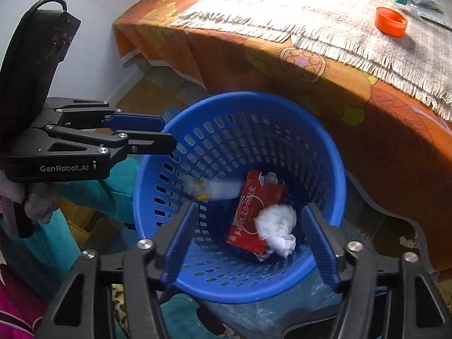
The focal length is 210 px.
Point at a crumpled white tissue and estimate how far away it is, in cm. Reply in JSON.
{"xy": [277, 226], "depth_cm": 33.7}
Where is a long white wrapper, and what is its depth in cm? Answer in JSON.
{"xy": [212, 189], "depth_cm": 36.9}
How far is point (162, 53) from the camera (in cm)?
47.2
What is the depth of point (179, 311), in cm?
32.3
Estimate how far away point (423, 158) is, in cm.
15.2
